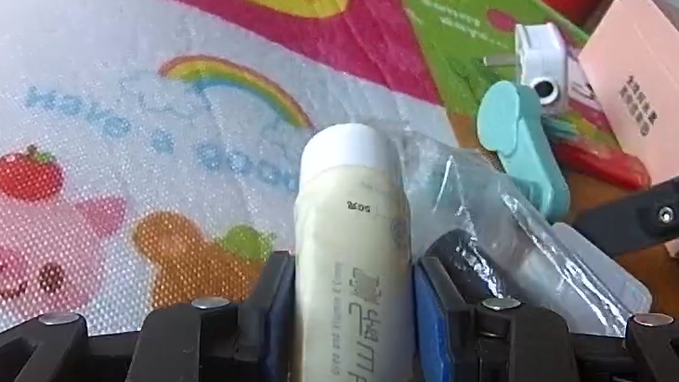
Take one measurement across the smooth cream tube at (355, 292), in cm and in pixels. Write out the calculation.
Actual size ≈ 2.2 cm
Opposite edges: (296, 292), (411, 292)
Apparent size = 411 - 296 = 115 px
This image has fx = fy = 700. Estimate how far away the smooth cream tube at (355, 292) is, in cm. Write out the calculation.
Depth = focal length * actual size / apparent size = 700 * 2.2 / 115 = 13.4 cm
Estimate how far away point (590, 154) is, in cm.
31.7
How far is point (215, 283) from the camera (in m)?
0.160
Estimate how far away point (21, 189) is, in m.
0.155
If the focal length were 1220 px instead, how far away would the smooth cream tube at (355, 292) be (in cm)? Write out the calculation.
Depth = focal length * actual size / apparent size = 1220 * 2.2 / 115 = 23.3 cm
